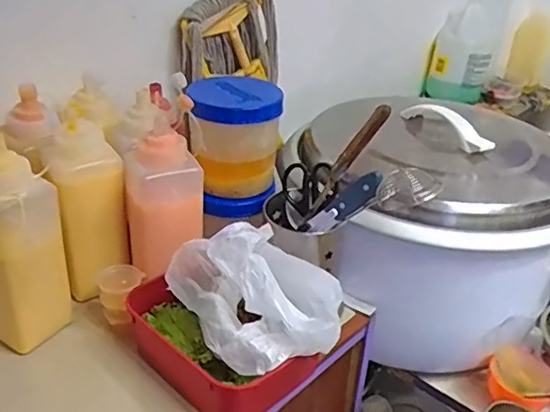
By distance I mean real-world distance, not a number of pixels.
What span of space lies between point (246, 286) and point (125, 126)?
0.337 metres

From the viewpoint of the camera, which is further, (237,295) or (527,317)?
(527,317)

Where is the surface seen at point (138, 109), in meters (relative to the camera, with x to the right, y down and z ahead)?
(-0.173, -0.122, 0.710)

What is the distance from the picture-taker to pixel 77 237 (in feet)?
2.131

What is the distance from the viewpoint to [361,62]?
141.9 centimetres

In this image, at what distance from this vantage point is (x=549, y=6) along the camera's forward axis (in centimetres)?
156.1

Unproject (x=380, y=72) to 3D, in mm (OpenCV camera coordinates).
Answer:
(280, -354, 1481)

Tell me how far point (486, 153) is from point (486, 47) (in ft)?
3.148

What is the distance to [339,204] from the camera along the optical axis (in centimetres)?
60.6

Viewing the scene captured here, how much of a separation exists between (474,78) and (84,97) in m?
1.150

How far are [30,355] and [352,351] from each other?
39.3 centimetres

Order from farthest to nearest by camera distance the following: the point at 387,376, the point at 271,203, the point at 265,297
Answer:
the point at 387,376 → the point at 271,203 → the point at 265,297

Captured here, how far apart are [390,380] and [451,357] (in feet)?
1.528

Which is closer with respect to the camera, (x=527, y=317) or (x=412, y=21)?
(x=527, y=317)

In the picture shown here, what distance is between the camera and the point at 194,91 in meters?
0.679

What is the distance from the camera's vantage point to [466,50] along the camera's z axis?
151.5 cm

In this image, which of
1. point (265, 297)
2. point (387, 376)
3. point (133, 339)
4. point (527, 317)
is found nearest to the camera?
point (265, 297)

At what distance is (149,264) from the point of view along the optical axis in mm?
722

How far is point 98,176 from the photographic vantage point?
63.6 cm

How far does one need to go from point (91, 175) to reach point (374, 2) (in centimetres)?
95.5

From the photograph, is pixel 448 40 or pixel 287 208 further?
pixel 448 40

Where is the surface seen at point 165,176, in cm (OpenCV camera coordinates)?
(-12.3, -3.3, 62.5)

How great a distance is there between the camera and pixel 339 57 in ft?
4.452
